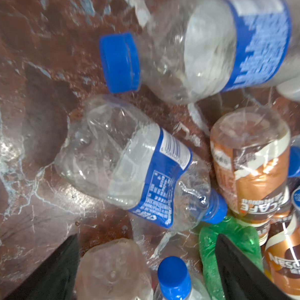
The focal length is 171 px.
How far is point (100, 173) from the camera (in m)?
0.089
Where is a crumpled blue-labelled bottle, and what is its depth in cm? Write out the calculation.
Pixel: (135, 175)
Opposite edges: (120, 207), (159, 126)
Span in the image = √((159 - 120)² + (207 - 126)²) = 90 px
True span ≈ 5.5 cm
Depth = focal length × true span / span in the image = 171 × 5.5 / 90 = 10.4 cm
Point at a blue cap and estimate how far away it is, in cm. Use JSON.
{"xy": [174, 275], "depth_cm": 15.9}
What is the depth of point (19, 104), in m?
0.113
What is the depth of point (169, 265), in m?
0.168
